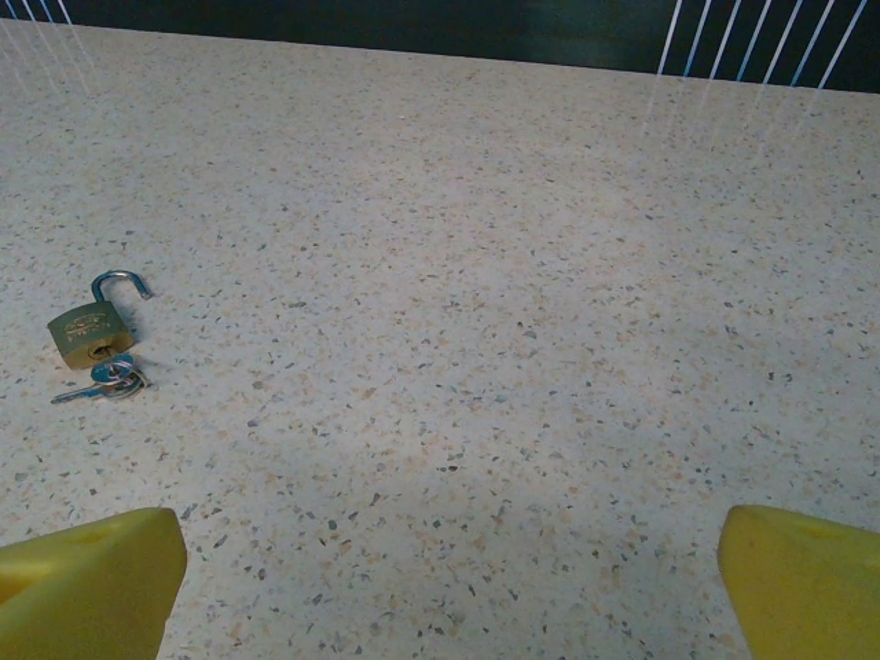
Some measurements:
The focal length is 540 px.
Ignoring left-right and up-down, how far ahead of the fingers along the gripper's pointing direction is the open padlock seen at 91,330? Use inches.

4.9

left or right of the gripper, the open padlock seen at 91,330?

left

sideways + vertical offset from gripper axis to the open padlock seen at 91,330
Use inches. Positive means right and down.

-5.6, 0.8

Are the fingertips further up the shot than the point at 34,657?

yes

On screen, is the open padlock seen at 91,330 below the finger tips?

no

